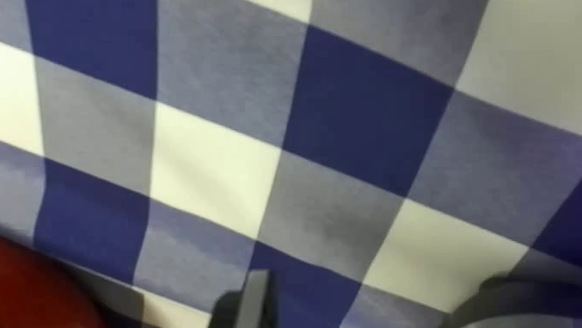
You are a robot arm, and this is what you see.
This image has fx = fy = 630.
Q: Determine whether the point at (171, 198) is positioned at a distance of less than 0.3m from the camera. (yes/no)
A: yes
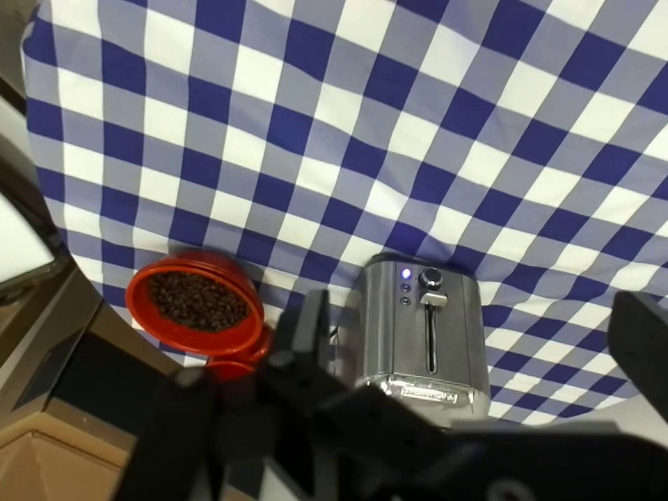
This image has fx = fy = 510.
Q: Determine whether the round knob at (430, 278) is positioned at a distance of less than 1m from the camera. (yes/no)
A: yes
